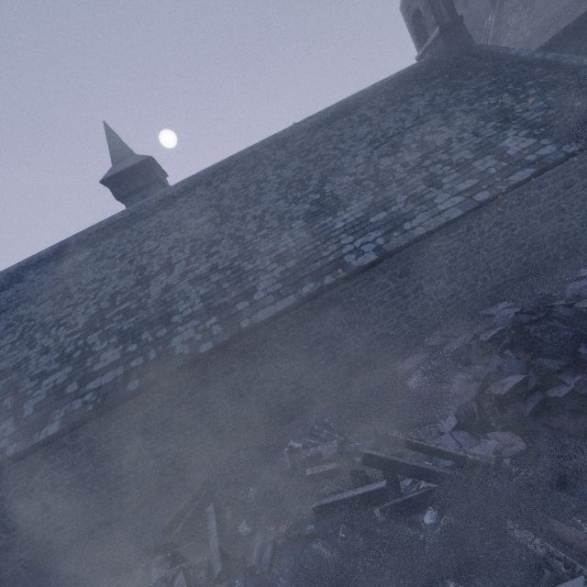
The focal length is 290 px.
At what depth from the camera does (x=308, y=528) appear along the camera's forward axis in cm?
470

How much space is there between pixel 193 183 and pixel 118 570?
12.7 meters

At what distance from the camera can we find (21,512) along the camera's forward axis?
7371mm

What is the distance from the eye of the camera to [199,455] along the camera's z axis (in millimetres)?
7820

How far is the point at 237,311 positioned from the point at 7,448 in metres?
6.49

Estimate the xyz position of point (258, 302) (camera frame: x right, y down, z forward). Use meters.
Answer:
(-0.96, 0.24, 7.95)

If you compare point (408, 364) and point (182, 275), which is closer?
point (408, 364)

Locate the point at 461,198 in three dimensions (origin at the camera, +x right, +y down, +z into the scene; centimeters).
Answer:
(474, -267, 827)

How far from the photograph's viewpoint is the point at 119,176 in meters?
22.8

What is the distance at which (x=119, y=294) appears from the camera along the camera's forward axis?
31.9 feet

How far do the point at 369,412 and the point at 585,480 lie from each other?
11.4 ft

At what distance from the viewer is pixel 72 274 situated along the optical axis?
37.4 feet

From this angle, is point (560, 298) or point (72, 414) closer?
point (560, 298)

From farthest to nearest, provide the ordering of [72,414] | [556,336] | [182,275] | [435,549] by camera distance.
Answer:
[182,275], [72,414], [556,336], [435,549]

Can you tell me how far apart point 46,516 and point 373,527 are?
8.54 m

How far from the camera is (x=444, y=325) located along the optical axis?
7.96m

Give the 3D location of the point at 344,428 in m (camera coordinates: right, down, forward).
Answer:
(1.08, 2.88, 6.25)

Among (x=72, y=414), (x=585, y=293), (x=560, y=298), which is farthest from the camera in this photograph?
(x=72, y=414)

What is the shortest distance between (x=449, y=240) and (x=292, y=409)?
6.40 meters

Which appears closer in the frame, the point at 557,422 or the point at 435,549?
the point at 435,549

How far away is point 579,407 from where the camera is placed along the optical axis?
386cm

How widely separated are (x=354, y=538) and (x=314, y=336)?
4.48 metres

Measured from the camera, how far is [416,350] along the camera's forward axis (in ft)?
26.8
